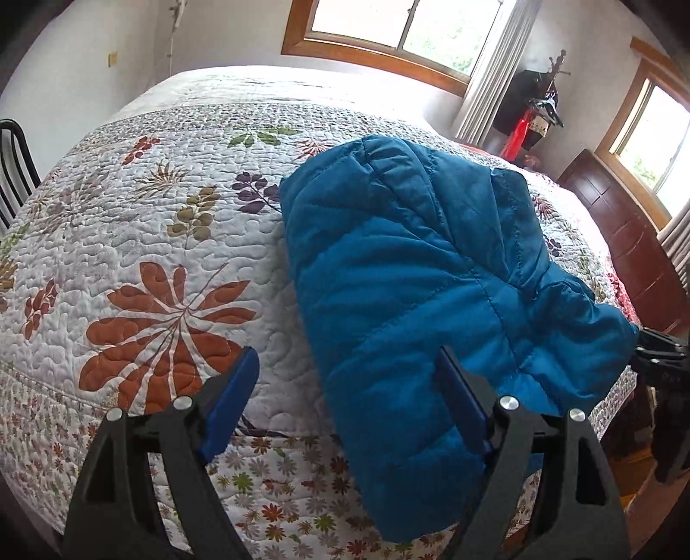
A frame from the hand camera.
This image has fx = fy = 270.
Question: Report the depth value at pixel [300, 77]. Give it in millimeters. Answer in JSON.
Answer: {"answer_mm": 748}

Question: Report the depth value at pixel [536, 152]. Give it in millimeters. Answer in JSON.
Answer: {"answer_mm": 1990}

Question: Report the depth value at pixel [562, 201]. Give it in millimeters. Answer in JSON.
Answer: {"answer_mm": 668}

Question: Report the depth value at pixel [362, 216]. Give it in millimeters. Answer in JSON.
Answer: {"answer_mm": 171}

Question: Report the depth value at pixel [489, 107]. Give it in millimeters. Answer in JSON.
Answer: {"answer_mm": 1608}

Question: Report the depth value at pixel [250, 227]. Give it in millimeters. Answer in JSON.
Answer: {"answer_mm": 265}

